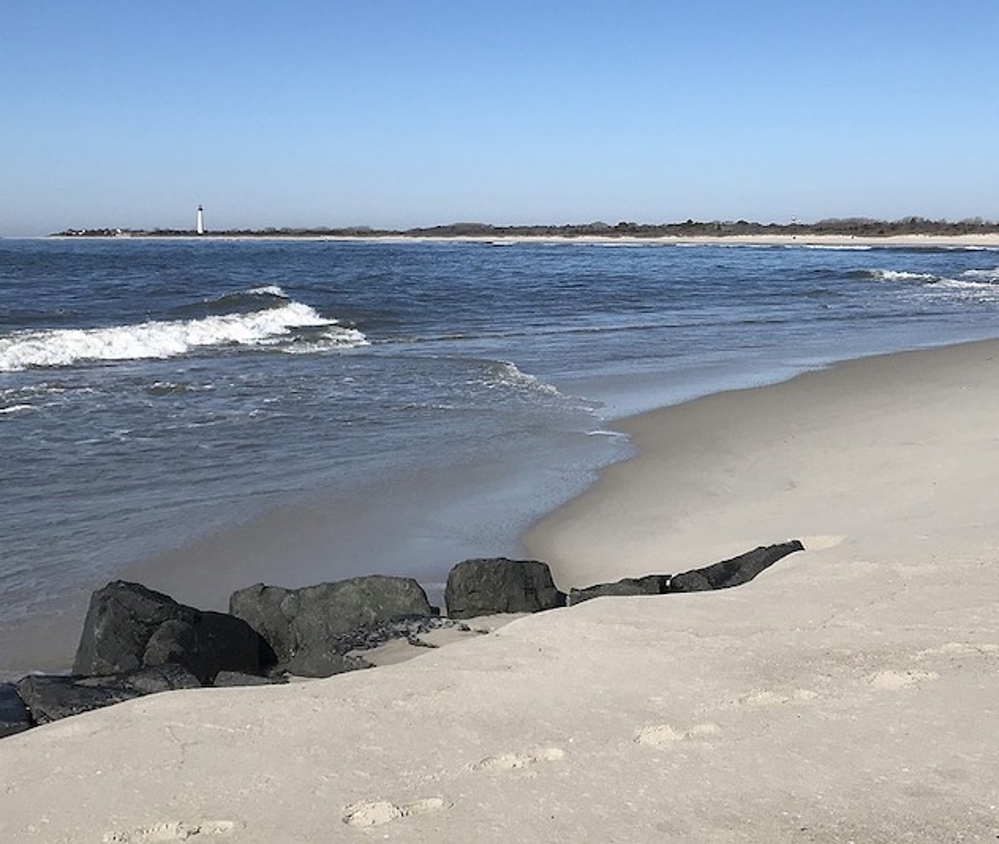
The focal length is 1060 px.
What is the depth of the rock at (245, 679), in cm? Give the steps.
Opposite edges: (213, 680), (287, 680)
Physical size ≈ 34.0 cm
Size in pixels = 287 − 213 = 74 px
Distance from the camera = focal length × physical size / size in pixels = 1060 × 34.0 / 74 = 487.0 cm
